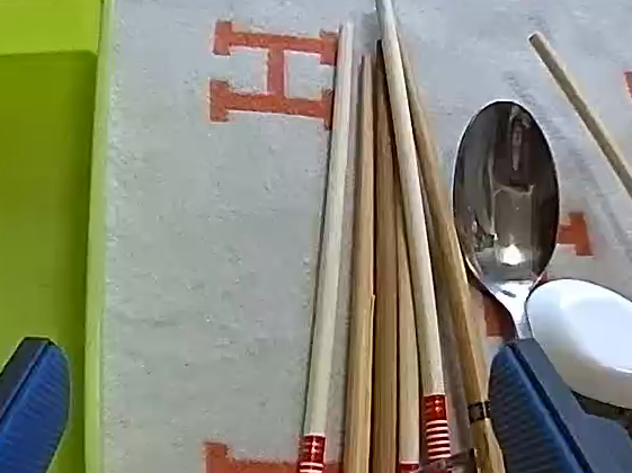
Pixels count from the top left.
(1) What horizontal direction, left or right, takes the white ceramic spoon near [614, 356] to the metal spoon near [508, 204] in this picture? Format: JSON
Solution: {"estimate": "left"}
(2) Down or up in the picture: which way must the white ceramic spoon near [614, 356] go to end up at the metal spoon near [508, 204]? Format: JSON
Solution: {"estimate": "up"}
